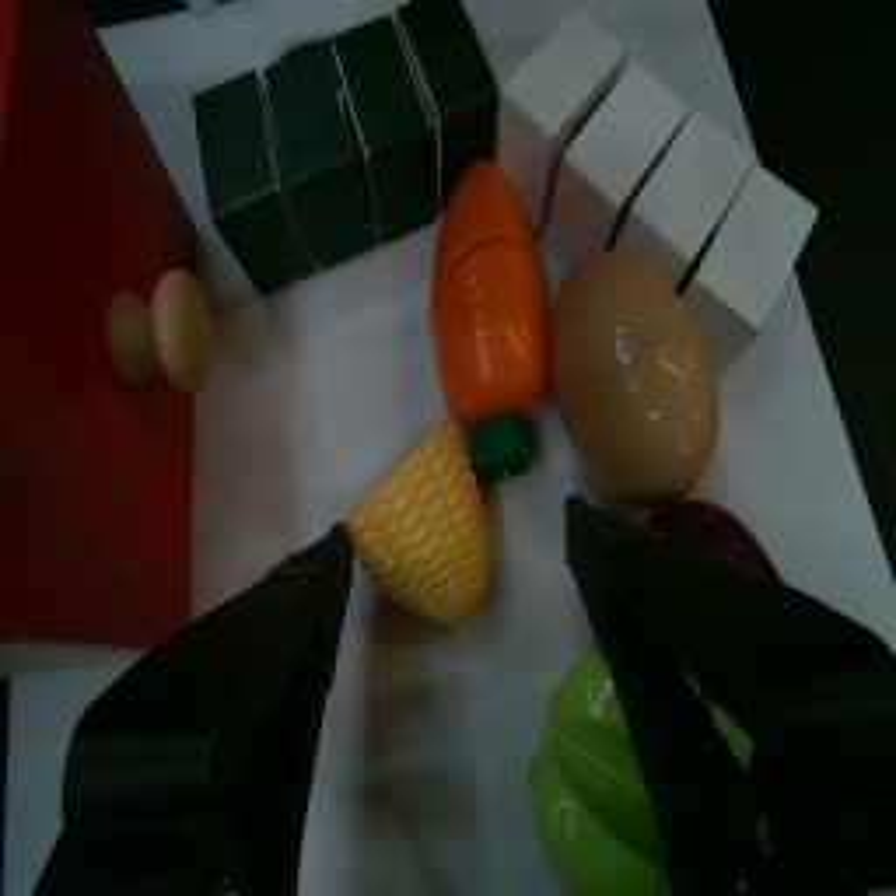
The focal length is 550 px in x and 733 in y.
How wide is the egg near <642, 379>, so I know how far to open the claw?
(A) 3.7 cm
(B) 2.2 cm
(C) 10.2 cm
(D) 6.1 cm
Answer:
A
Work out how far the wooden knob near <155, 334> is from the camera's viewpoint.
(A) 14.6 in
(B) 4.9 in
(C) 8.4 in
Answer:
B
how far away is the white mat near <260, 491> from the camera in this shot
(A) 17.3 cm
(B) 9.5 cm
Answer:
A
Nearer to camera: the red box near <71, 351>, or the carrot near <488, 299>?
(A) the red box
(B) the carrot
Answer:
A
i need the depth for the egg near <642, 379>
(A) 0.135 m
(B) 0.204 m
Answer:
A
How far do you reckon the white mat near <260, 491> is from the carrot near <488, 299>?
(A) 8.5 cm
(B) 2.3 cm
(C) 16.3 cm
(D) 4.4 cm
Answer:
A
